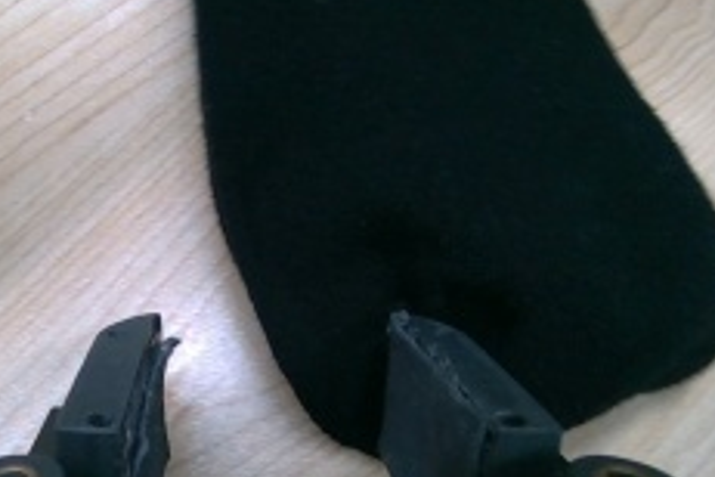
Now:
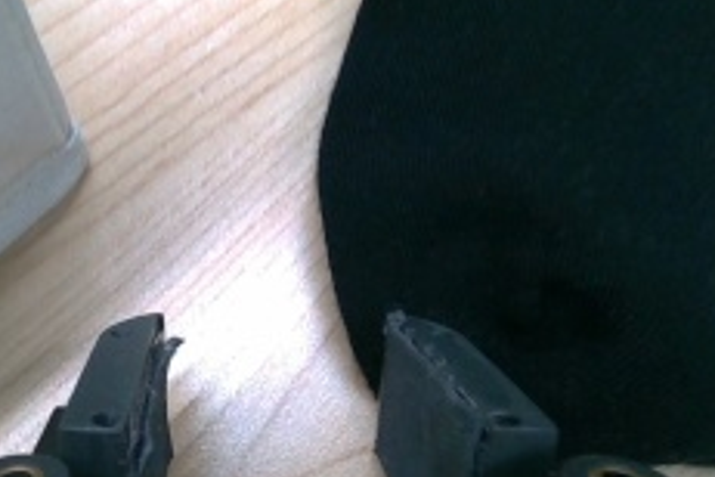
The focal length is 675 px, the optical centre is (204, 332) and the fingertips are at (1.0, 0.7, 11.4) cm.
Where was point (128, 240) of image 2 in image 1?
out of view
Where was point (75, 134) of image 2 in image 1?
out of view
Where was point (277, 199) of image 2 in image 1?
[101, 221]
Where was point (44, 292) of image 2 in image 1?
out of view
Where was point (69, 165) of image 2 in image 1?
out of view
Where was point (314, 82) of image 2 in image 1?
[144, 103]
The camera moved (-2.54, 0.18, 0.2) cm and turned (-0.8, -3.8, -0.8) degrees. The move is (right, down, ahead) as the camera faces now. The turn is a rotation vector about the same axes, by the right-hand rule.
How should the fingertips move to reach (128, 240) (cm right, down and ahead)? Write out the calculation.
Match in image 1: out of view, so can't triangulate
Estimated depth ≈ 12.9 cm
Right of the camera = (x - centre x) × depth / focal length = (128 - 204) × 12.9 / 675 = -1.5 cm
Down from the camera = (y - centre y) × depth / focal length = (240 - 332) × 12.9 / 675 = -1.8 cm
Offset = (right, down, depth) - fingertips = (-1.5, -1.8, 12.9) - (1.0, 0.7, 11.4) = (-2.5, -2.5, 1.5) cm
If I closed now, would that point be between the fingertips? no
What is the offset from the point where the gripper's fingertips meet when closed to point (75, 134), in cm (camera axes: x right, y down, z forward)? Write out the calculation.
Match in image 1: out of view, so can't triangulate
Estimated depth ≈ 12.8 cm
Right of the camera = (x - centre x) × depth / focal length = (75 - 204) × 12.8 / 675 = -2.4 cm
Down from the camera = (y - centre y) × depth / focal length = (134 - 332) × 12.8 / 675 = -3.8 cm
Offset = (right, down, depth) - fingertips = (-2.4, -3.8, 12.8) - (1.0, 0.7, 11.4) = (-3.4, -4.5, 1.4) cm
If I closed now, would that point be between the fingertips? no
